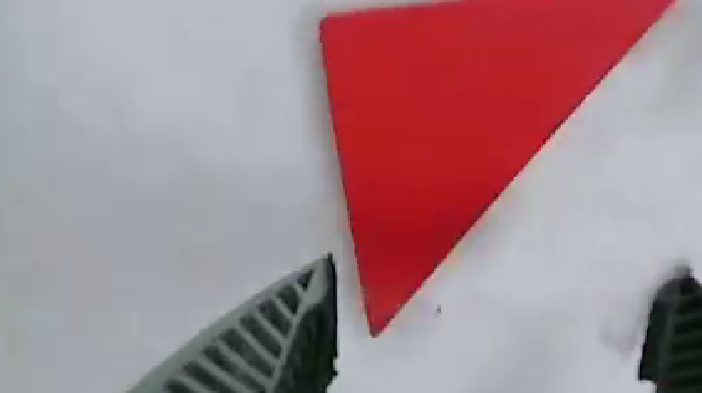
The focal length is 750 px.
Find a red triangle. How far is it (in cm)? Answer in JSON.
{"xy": [473, 111], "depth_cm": 14.8}
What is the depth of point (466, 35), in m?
0.14
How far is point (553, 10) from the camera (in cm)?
14.3
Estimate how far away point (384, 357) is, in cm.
17.3
